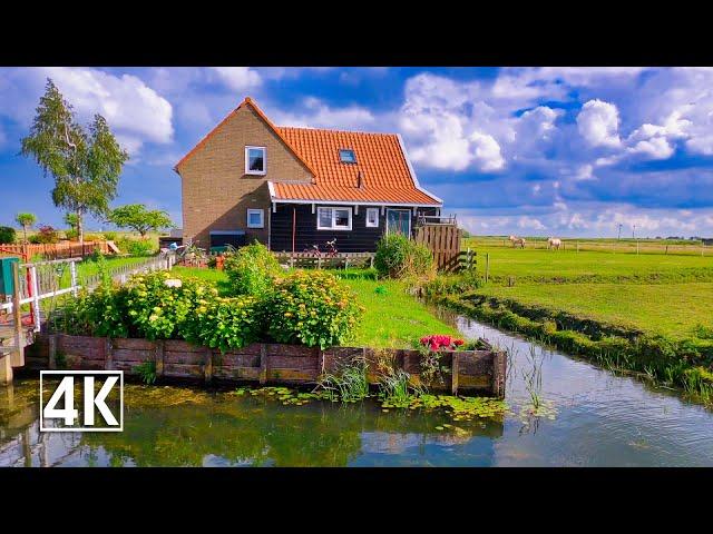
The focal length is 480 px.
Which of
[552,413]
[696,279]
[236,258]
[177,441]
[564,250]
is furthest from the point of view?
[564,250]

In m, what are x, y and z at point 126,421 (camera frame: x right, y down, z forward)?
(-3.21, 2.15, 6.71)

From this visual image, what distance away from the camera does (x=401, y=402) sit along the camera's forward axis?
7531 millimetres

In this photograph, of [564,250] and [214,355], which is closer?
[214,355]

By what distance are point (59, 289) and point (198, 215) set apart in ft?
49.6

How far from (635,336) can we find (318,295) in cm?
727

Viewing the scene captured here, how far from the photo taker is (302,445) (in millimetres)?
6129

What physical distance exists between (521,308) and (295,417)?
9427mm

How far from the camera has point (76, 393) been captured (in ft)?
25.5

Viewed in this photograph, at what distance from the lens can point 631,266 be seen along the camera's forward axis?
86.2ft

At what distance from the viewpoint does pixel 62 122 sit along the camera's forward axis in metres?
34.3

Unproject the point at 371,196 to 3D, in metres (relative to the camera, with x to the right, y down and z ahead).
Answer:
(0.76, -3.56, 24.22)

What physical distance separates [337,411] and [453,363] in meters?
2.08

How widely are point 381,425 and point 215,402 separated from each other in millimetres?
2608

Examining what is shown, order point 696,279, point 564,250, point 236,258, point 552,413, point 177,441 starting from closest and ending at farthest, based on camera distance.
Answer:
point 177,441 < point 552,413 < point 236,258 < point 696,279 < point 564,250

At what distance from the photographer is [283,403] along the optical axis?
7.39 metres

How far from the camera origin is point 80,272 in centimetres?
1605

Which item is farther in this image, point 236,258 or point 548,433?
point 236,258

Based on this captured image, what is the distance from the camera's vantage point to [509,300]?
50.2ft

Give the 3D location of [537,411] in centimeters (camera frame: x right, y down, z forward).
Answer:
(277, 221, 738)

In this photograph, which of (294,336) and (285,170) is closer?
(294,336)

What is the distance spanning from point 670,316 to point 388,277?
951 cm

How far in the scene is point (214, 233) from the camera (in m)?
24.7
